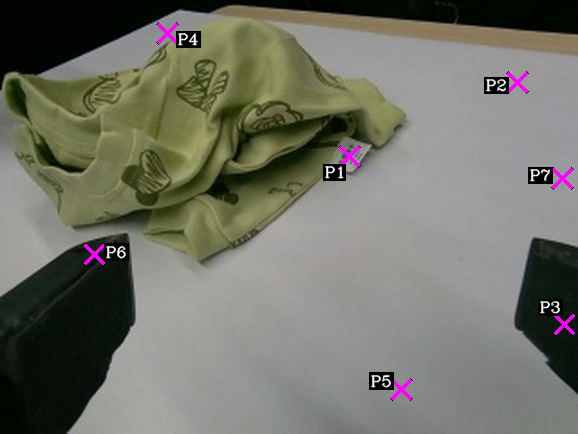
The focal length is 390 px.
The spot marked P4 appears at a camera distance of 56 cm.
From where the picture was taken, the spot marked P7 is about 22 cm away.
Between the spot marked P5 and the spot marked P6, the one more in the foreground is the spot marked P6.
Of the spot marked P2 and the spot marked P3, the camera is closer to the spot marked P3.
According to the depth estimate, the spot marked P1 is 26 cm from the camera.
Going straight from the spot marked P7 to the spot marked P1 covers 12 cm.
